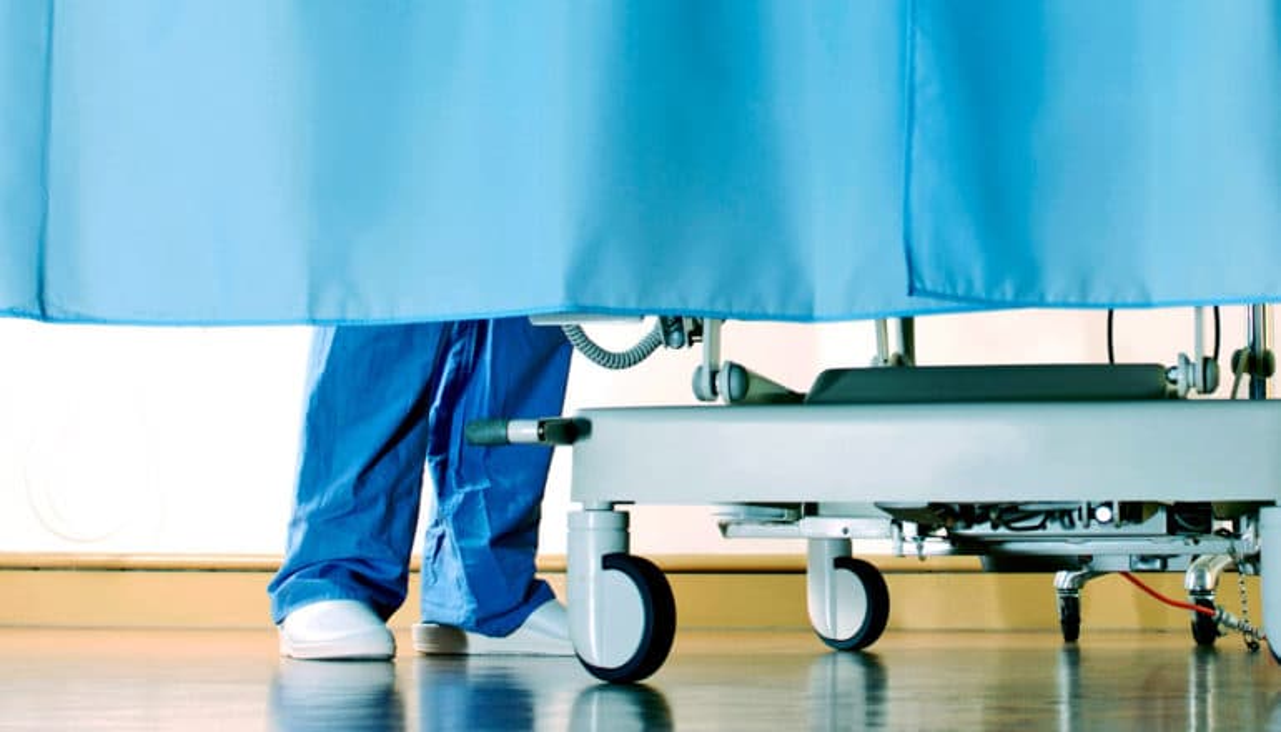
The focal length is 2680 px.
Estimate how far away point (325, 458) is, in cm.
390.0
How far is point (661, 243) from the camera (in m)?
2.945
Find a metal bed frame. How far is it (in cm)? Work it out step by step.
Pixel: (929, 484)
Edges: (476, 438), (1275, 458)
Size in pixels = √((1275 − 476)² + (458 − 438)²) = 799 px
Real size ≈ 95.1 cm
Distance from the camera = focal length × real size ÷ size in pixels = 2680 × 95.1 ÷ 799 = 319.0 cm
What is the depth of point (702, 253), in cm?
295.5
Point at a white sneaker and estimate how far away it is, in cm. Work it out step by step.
Pixel: (511, 644)
Edges: (415, 644), (568, 631)
Size in pixels = √((568 − 415)² + (644 − 631)²) = 154 px
Real size ≈ 22.7 cm
Distance from the camera = focal length × real size ÷ size in pixels = 2680 × 22.7 ÷ 154 = 395.0 cm
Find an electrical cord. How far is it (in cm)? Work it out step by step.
Pixel: (1167, 599)
Edges: (1118, 573), (1213, 616)
Size in pixels = √((1213 − 1118)² + (616 − 573)²) = 104 px
Real size ≈ 17.2 cm
Distance from the camera = focal length × real size ÷ size in pixels = 2680 × 17.2 ÷ 104 = 443.2 cm
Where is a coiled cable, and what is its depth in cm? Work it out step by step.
Pixel: (609, 355)
Edges: (569, 341), (656, 350)
Size in pixels = √((656 − 569)² + (350 − 341)²) = 87 px
Real size ≈ 11.7 cm
Distance from the camera = focal length × real size ÷ size in pixels = 2680 × 11.7 ÷ 87 = 360.4 cm
